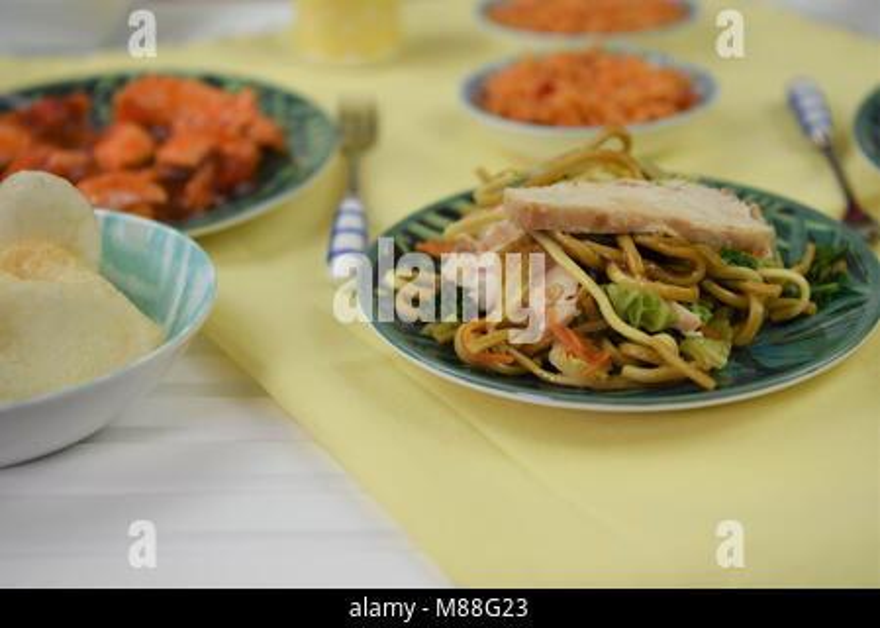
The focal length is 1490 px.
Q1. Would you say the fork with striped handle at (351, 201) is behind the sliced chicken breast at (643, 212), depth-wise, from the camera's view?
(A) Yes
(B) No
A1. A

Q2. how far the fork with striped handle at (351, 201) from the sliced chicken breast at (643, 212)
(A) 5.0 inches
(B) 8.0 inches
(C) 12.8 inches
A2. B

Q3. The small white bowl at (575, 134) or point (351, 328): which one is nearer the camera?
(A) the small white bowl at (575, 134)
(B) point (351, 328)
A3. B

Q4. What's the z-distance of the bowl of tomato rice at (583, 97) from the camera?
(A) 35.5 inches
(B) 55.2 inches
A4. A

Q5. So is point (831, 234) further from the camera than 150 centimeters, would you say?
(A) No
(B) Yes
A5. A

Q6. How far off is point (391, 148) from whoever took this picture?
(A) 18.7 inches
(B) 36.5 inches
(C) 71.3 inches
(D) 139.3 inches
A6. B

